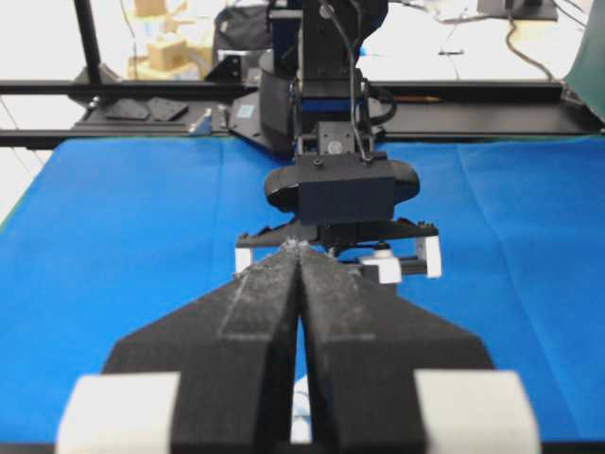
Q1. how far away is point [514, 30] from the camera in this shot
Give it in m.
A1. Around 1.295 meters

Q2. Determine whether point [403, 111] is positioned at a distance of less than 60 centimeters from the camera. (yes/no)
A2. No

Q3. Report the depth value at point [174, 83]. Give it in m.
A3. Around 0.889 meters

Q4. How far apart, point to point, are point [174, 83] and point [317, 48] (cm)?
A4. Around 49.3 centimeters

